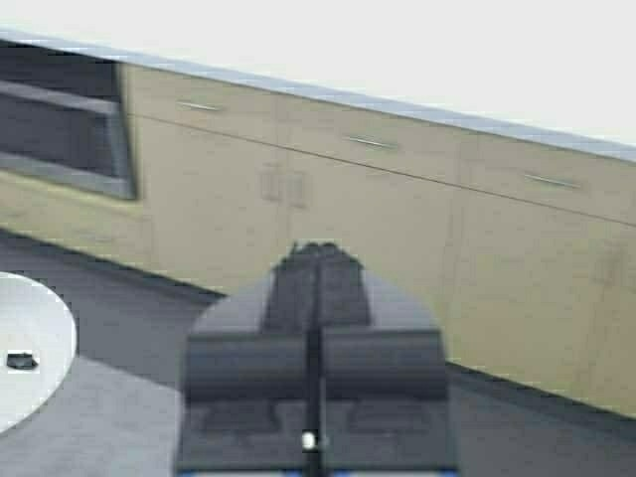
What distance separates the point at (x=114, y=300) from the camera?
Looks like 1.886 m.
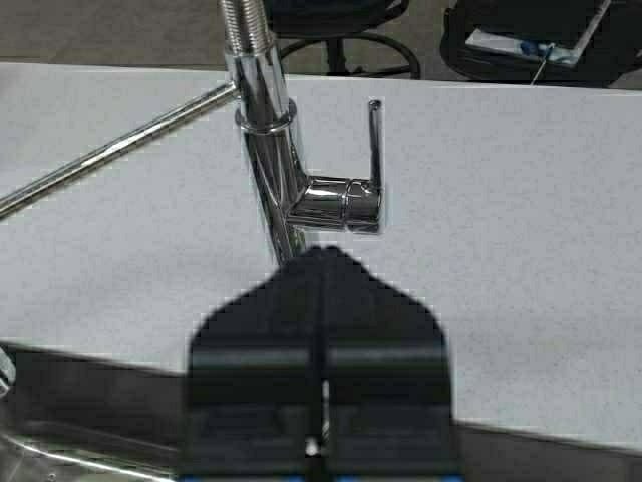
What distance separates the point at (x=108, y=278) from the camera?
Looks like 0.643 m.
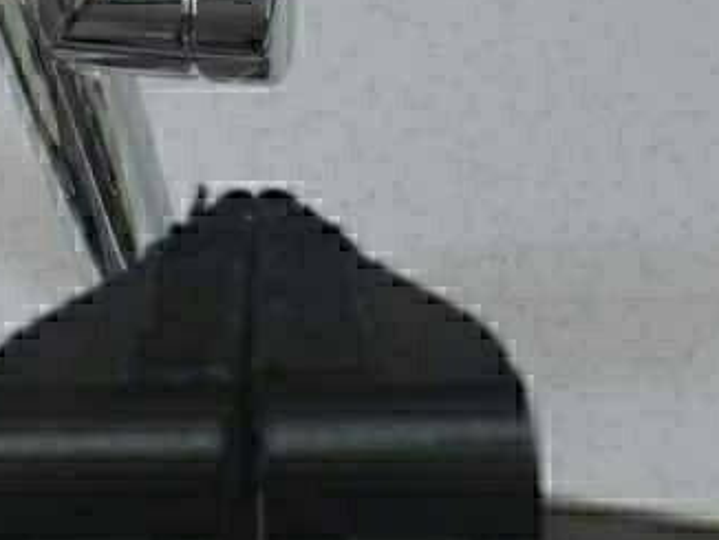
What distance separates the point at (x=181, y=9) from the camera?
Looks like 0.378 m.
